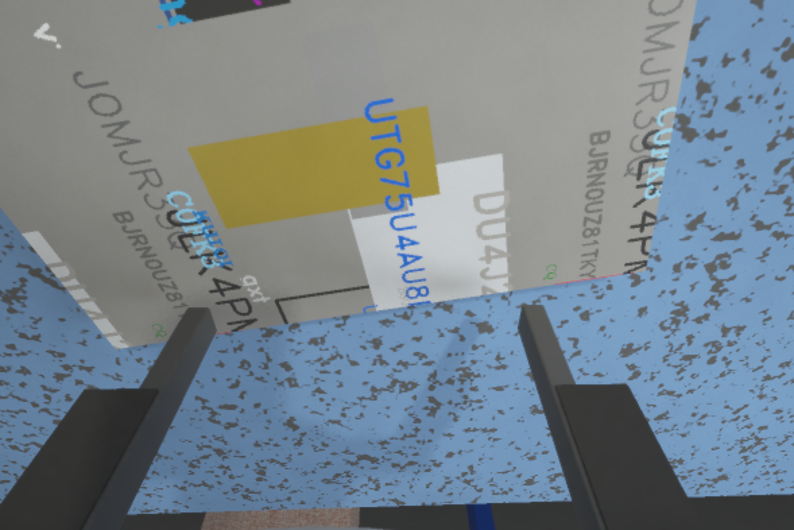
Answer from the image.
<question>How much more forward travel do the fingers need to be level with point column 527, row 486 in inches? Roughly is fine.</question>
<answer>Around 1 in forward.</answer>
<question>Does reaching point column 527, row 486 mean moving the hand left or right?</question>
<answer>right</answer>
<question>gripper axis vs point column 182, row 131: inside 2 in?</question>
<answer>No</answer>
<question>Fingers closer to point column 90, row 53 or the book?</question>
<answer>I'd say the book.</answer>
